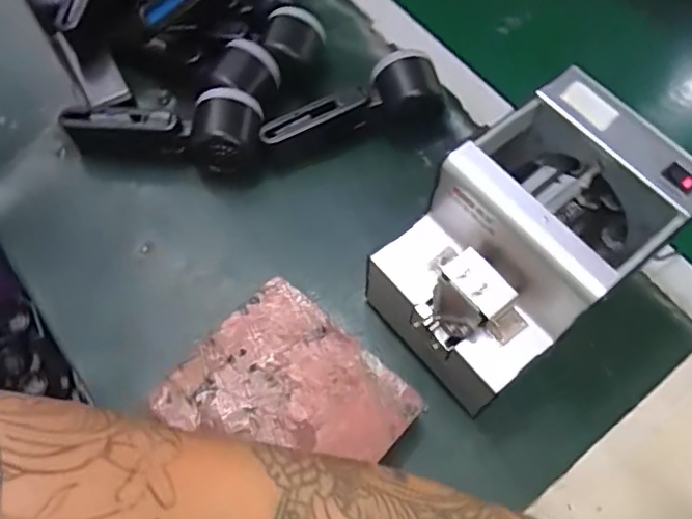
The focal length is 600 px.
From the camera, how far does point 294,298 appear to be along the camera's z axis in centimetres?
44.5

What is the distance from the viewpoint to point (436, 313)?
398 millimetres

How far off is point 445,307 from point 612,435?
171 millimetres

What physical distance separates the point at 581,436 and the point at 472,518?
0.20m

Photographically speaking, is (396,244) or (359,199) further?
(359,199)

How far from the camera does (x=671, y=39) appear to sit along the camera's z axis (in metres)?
1.13

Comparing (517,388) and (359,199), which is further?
(359,199)

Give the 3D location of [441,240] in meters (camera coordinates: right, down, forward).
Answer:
(0.068, -0.014, 0.426)

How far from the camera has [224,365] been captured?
1.391 ft

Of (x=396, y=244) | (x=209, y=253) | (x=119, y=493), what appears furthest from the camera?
(x=209, y=253)

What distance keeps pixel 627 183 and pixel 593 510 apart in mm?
228

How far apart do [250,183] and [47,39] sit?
0.896 ft

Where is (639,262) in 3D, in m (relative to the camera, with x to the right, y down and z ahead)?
(0.170, 0.001, 0.345)

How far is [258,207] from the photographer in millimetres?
530

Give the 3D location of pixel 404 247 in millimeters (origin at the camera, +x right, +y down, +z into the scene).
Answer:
(41, -8, 422)

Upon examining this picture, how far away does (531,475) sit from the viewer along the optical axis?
0.43m

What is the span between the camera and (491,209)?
369mm

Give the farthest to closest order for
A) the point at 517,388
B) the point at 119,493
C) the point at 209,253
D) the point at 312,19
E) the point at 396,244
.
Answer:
the point at 312,19
the point at 209,253
the point at 517,388
the point at 396,244
the point at 119,493

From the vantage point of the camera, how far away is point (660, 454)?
0.44 m

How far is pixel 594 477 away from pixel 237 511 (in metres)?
0.29

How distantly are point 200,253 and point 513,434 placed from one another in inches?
11.59

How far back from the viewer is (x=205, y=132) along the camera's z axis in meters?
0.49
